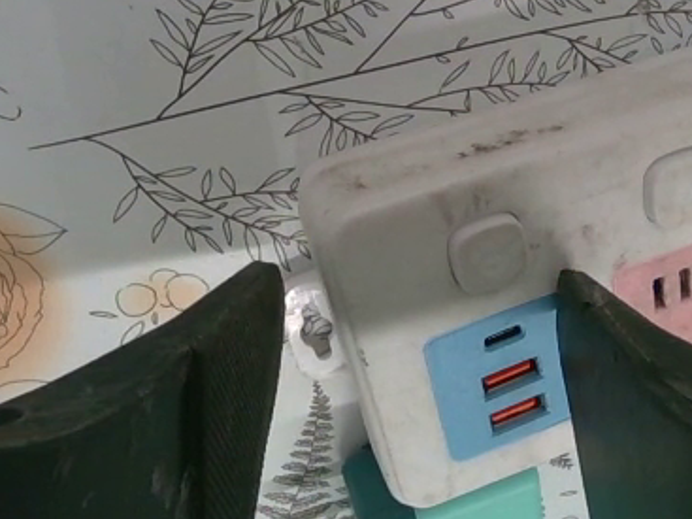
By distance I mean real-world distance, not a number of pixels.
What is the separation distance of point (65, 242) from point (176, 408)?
78 millimetres

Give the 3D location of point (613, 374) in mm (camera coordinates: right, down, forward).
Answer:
(37, 16, 101)

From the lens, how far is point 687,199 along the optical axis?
0.470 ft

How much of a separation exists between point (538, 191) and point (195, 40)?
7.2 centimetres

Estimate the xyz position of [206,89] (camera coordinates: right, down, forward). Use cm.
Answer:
(-2.7, -3.4, 14.6)

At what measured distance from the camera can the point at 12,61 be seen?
13.7 cm

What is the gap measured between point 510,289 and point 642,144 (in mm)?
38

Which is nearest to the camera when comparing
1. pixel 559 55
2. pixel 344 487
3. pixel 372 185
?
pixel 372 185

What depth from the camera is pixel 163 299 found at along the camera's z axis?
0.165 metres

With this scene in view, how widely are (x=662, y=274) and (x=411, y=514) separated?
3.09 inches

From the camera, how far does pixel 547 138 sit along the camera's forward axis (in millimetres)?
134

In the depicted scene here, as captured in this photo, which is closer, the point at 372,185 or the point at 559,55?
the point at 372,185

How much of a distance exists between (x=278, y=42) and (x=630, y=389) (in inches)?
3.65

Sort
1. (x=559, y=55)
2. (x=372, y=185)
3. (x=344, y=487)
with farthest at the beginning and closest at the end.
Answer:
(x=344, y=487) > (x=559, y=55) > (x=372, y=185)

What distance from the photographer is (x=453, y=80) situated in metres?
0.155

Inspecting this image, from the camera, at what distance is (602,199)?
14.0 centimetres

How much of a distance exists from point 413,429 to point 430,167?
0.056 m

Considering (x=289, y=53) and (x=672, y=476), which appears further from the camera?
(x=289, y=53)

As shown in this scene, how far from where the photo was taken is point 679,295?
0.511ft

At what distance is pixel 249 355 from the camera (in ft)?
0.409

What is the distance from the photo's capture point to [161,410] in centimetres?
8.5

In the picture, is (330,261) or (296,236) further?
(296,236)

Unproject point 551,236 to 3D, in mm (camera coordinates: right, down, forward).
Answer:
(40, -4, 142)
